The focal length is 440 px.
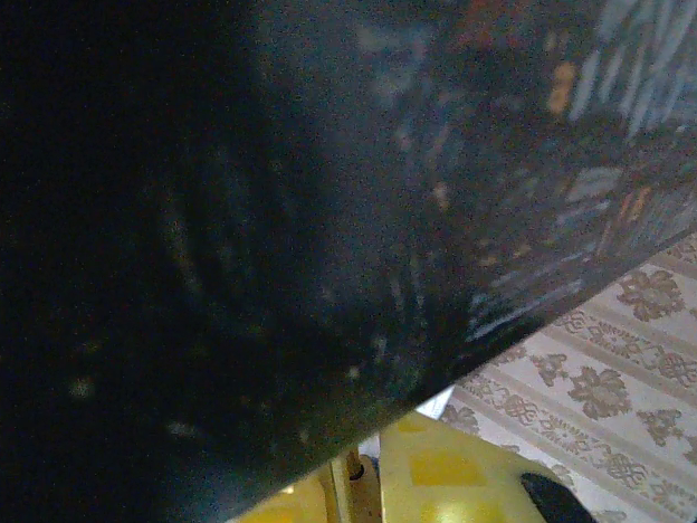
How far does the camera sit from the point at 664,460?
0.513 m

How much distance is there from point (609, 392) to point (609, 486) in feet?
0.372

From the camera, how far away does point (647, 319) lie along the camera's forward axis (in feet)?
1.784

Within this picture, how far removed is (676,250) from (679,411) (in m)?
0.196

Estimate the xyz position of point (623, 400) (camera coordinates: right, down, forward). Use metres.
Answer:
(0.347, 0.175, 0.541)

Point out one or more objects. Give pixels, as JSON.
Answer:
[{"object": "box", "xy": [267, 216]}]

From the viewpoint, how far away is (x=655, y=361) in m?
0.533

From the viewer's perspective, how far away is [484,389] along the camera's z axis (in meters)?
0.621

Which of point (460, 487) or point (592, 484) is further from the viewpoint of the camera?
point (592, 484)

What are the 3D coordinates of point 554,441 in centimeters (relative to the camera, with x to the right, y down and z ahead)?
(27.2, 23.8, 56.8)

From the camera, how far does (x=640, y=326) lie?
54.6 cm

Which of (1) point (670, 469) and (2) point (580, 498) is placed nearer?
(1) point (670, 469)

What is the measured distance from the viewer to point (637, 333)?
546 millimetres

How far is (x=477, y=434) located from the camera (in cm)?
61.4

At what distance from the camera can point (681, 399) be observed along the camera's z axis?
1.690 ft

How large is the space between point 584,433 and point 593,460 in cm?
3.4

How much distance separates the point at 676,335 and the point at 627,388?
87mm
